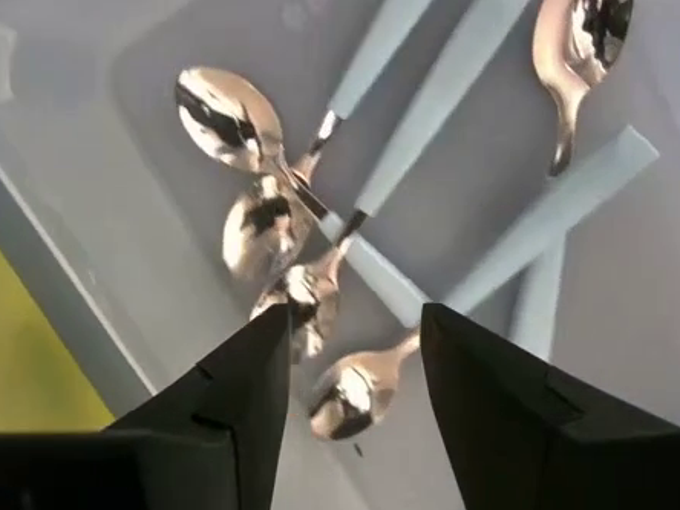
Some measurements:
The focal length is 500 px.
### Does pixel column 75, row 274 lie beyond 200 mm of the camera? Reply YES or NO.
NO

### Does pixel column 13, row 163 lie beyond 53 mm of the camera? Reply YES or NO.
YES

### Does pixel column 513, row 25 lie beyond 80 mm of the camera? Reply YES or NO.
YES

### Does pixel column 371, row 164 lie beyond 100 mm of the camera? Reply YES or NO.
YES

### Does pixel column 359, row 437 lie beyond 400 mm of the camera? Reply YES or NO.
NO

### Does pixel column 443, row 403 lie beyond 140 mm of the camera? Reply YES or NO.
NO

